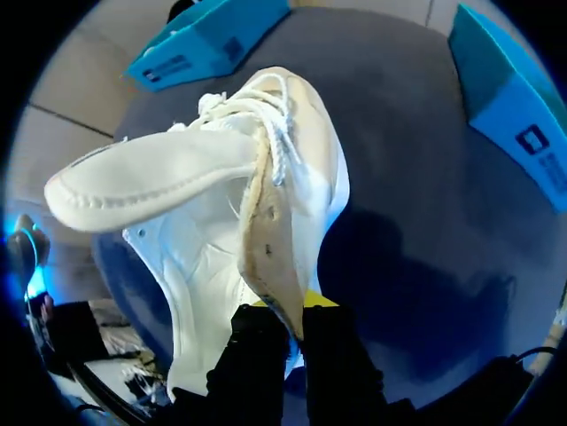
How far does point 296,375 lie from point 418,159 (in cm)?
31.7

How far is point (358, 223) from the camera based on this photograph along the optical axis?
190mm

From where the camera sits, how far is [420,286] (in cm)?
16.5

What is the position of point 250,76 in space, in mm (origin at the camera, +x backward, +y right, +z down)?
(-248, -78, -245)

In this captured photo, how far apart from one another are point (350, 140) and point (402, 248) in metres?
0.14

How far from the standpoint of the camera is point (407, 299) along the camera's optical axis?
0.17 meters

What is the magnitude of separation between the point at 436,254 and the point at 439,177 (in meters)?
0.09

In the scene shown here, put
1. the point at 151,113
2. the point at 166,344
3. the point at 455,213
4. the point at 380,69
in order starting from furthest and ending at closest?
the point at 151,113, the point at 166,344, the point at 380,69, the point at 455,213

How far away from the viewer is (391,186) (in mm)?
184

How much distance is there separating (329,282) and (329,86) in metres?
0.26

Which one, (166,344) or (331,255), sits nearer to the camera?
(331,255)

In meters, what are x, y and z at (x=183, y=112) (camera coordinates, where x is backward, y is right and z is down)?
(-0.283, -0.226, -0.214)

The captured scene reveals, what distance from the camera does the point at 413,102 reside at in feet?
0.59

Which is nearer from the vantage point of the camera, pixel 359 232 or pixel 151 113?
pixel 359 232

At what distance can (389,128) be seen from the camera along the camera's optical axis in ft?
0.62

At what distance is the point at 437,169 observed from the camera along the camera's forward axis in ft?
0.56

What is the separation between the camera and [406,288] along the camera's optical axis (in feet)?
0.56

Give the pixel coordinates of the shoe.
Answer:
(222, 204)
